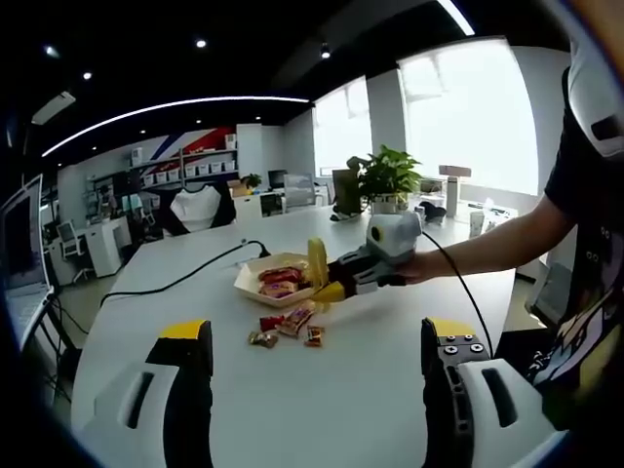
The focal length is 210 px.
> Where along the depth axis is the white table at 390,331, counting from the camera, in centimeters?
27 centimeters
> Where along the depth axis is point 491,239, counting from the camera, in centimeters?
24 centimeters
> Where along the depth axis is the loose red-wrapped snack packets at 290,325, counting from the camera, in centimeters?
30 centimeters
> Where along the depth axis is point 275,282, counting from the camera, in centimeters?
40 centimeters
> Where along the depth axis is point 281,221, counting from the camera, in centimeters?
104 centimeters
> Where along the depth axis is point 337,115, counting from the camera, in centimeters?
331 centimeters
